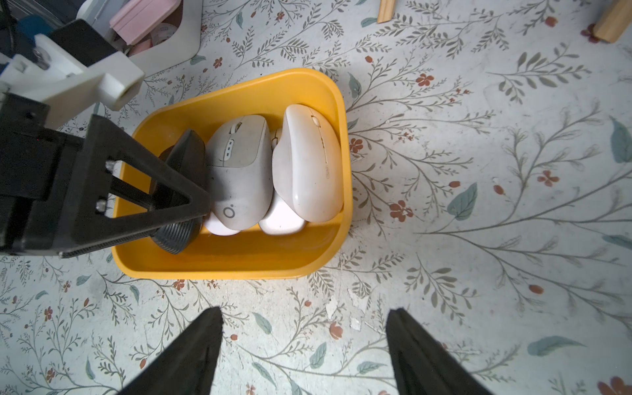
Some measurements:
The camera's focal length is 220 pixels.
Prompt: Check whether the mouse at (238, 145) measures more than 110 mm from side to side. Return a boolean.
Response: false

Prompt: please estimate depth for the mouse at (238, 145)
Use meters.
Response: It's roughly 0.203 m from the lens.

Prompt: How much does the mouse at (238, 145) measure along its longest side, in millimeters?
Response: I'd say 105 mm.

